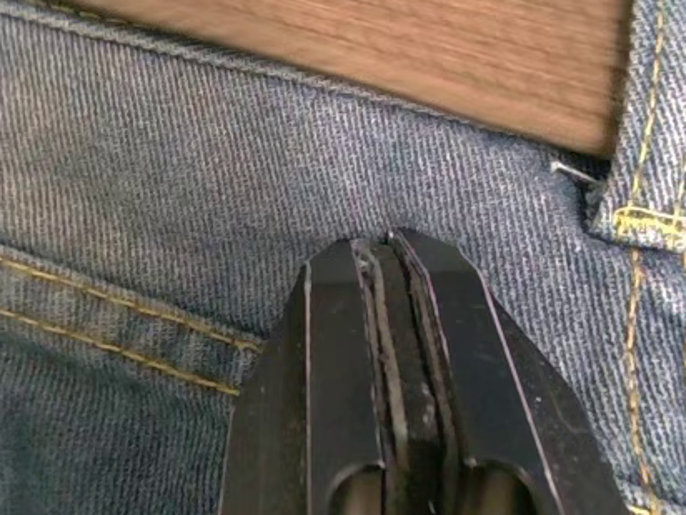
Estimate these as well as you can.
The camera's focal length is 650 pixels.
1. Please report the distance between the lens and the spot at [342, 182].
10.0 cm.
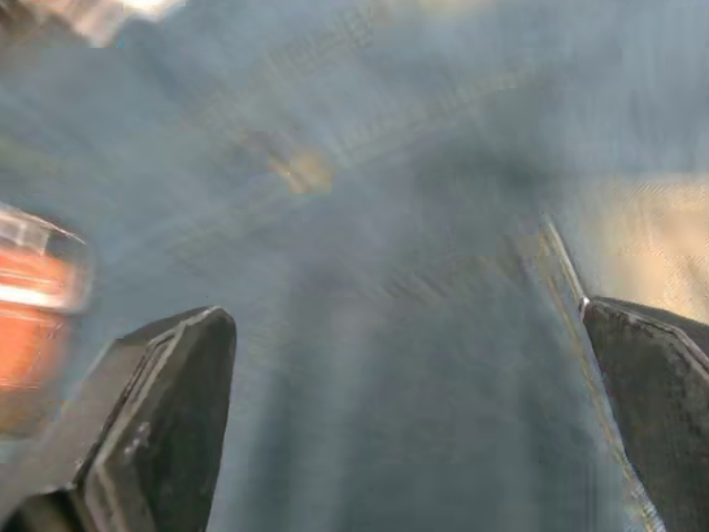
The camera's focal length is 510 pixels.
2. Please report the distance between the lens and the spot at [662, 87].
19.6 cm.
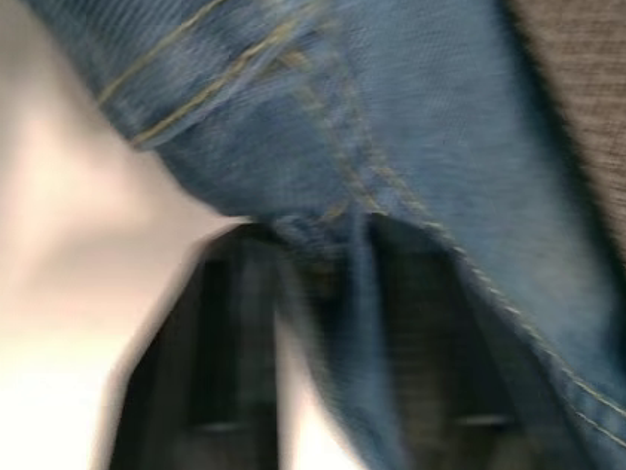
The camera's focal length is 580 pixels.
3. Please report the distance between the lens and the spot at [52, 95].
9.5 cm.
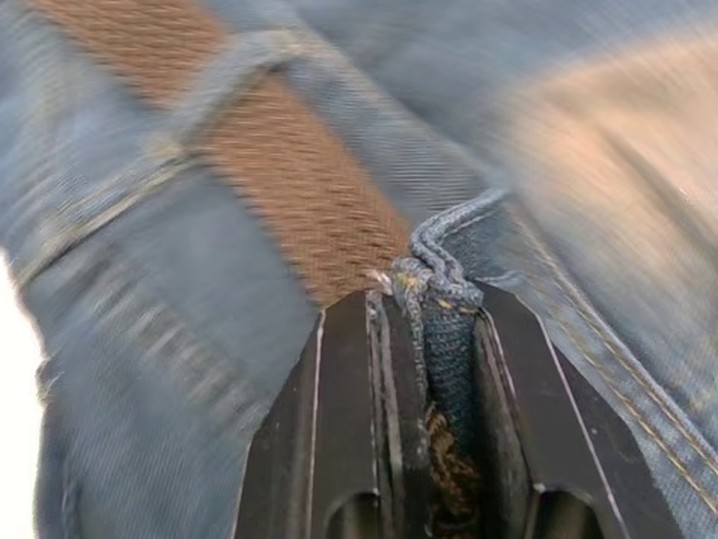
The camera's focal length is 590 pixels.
4. Please report the distance between the lens and the spot at [345, 30].
13.4 cm.
